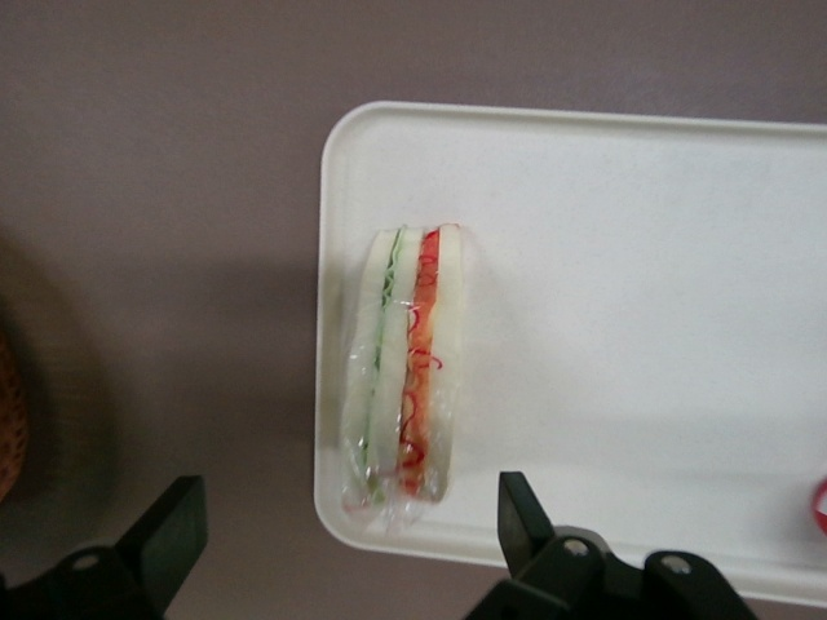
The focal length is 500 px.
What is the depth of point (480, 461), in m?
0.307
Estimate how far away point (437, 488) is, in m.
0.217
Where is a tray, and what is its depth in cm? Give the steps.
Pixel: (644, 268)
Edges: (566, 523), (589, 114)
Apparent size = √((589 − 566)² + (523 − 114)²) = 410 px
True size ≈ 23.8 cm
Distance = focal length × true size / apparent size = 500 × 23.8 / 410 = 29.0 cm
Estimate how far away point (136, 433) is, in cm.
33.2
